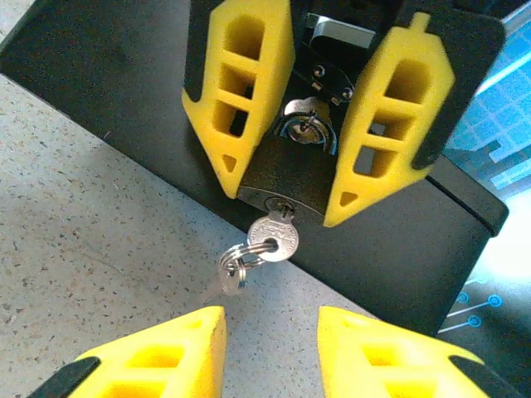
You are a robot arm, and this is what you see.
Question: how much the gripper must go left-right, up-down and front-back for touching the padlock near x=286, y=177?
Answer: 0.5 cm right / 3.2 cm up / 3.3 cm forward

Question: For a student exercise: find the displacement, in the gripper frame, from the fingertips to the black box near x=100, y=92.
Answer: 7.1 cm left / 5.4 cm up / 7.2 cm forward

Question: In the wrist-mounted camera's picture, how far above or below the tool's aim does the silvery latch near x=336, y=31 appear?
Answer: 7.7 cm up

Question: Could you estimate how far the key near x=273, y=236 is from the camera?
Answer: 11.0 cm

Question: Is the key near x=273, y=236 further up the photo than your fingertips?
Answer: Yes

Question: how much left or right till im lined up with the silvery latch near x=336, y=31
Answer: 3.0 cm right

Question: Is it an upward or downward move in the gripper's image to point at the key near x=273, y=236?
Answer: Up

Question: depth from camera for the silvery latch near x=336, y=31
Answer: 14.8 cm

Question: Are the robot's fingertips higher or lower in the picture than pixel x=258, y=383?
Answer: Higher

